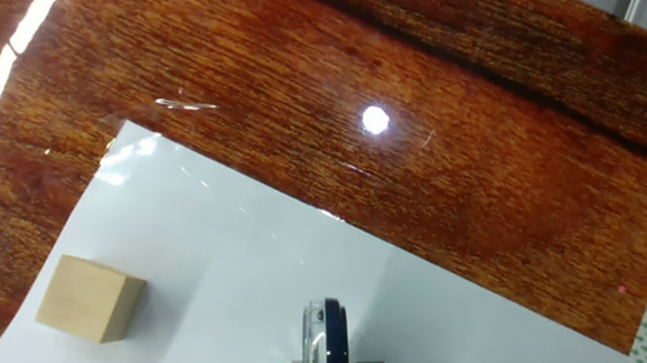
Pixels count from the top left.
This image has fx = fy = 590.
which way does the tan cube at (93, 294) need to move to get to the paper at (237, 253)? left or right?
Answer: right
if the fingers only open to 2 centimeters, is the tan cube at (93, 294) too wide for them?
Answer: yes
